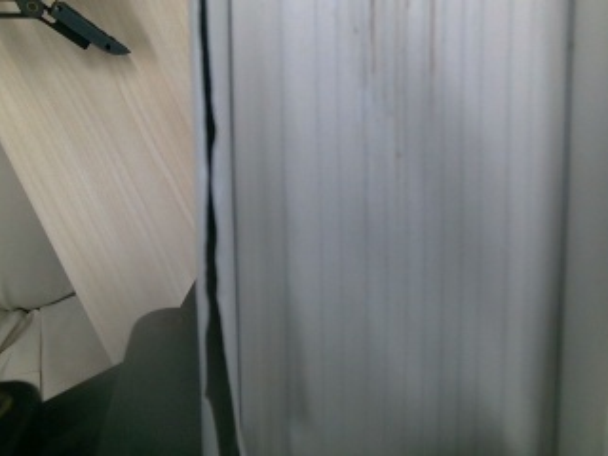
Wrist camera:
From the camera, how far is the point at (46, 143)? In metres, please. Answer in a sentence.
I'd estimate 0.252 m.

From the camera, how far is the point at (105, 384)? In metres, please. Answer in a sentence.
I'd estimate 0.066 m.

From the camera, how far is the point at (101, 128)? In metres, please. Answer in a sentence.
I'd estimate 0.251 m.

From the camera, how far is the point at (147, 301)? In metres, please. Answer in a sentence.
I'd estimate 0.254 m.

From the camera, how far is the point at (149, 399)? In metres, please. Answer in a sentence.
I'd estimate 0.059 m.

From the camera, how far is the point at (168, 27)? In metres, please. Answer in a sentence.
I'd estimate 0.248 m.

